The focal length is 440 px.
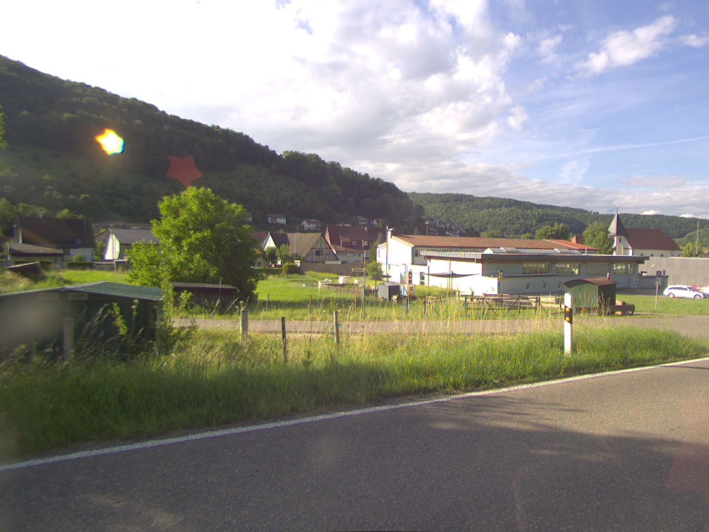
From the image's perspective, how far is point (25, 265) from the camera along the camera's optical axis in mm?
49310

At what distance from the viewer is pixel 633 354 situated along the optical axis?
282 inches

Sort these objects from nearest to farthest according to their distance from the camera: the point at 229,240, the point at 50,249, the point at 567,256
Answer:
the point at 229,240 → the point at 567,256 → the point at 50,249

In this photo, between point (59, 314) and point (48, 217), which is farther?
point (48, 217)

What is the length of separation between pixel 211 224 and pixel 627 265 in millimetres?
61303

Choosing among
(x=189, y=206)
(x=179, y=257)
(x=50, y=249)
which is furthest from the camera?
(x=50, y=249)

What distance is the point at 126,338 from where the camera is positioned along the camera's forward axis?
6439 mm

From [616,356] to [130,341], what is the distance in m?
7.56

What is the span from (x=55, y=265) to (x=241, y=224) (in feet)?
126

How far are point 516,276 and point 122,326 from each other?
51.9m

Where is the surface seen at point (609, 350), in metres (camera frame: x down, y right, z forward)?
(1.35, 4.27, 7.03)

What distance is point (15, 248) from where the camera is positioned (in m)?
69.3

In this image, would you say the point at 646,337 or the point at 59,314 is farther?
the point at 646,337

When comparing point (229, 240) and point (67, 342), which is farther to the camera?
point (229, 240)

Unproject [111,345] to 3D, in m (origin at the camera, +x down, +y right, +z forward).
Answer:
(1.15, -3.66, 6.81)

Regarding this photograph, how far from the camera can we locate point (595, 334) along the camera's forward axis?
7.74 meters

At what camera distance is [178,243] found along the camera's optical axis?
1333 inches

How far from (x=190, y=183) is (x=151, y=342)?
30379 mm

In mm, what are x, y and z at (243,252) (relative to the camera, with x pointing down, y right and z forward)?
(-972, -8268, 33483)

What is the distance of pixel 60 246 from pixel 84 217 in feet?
28.6

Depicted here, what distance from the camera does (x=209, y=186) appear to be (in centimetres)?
3503

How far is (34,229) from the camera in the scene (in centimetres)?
7645

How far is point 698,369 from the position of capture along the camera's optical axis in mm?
6311
